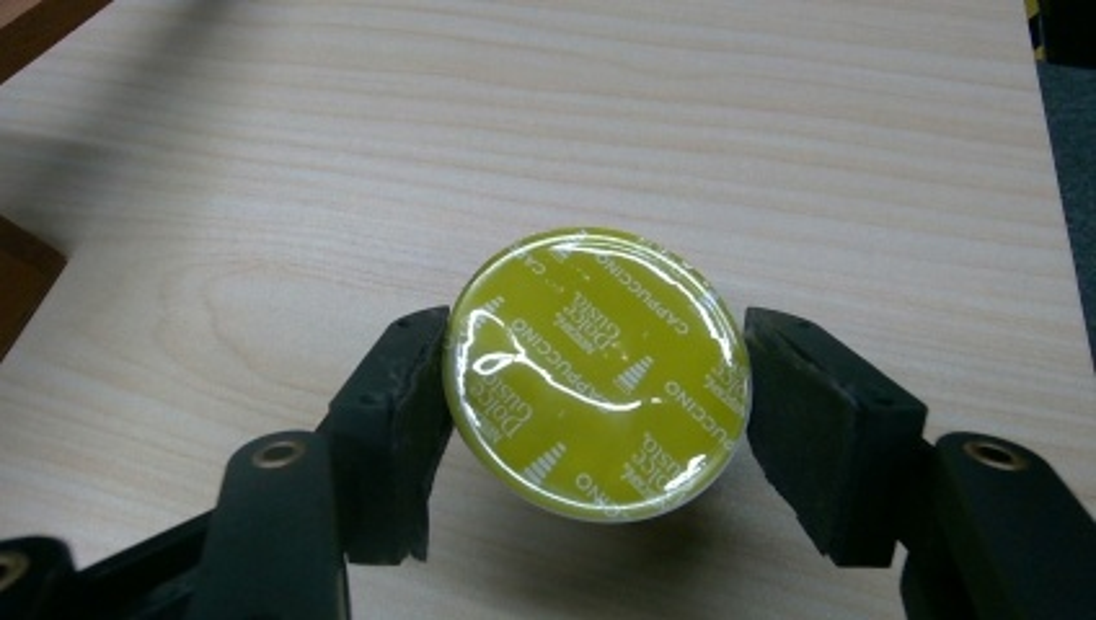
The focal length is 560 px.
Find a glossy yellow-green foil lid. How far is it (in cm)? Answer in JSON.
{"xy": [598, 365], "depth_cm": 8.2}
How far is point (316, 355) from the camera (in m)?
0.138
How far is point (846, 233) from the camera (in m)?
0.144
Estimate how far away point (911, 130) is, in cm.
15.7
